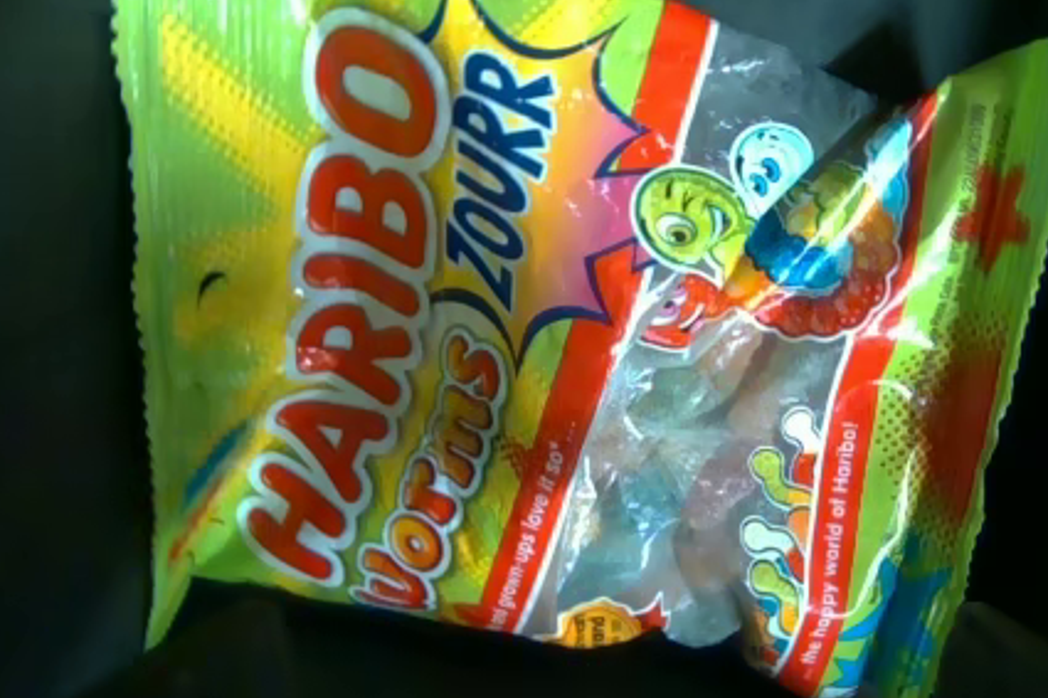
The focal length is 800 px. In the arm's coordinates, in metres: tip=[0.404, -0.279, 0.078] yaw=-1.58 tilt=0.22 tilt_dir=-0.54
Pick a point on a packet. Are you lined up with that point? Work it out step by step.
Packet: at (583, 349)
Going straight down, the gripper lands at: (570, 472)
Offset right in the image: about 0.002 m
Offset up in the image: about 0.024 m
Image right, in the arm's axes = (cos(yaw), sin(yaw)) = (cos(-1.58), sin(-1.58)) = (-0.009, -1.000)
Image up, in the arm's axes = (-sin(yaw), cos(yaw)) = (1.000, -0.009)
Move = offset right * image right + offset up * image up = 0.002 * (-0.009, -1.000) + 0.024 * (1.000, -0.009) = (0.024, -0.002) m
New position = tip + move = (0.404, -0.279) + (0.024, -0.002) = (0.428, -0.281) m
Distance to move = sqrt(0.024^2 + (-0.002)^2) = 0.024 m
Lined up (within 0.02 m)? 0.024 >= 0.02, so no
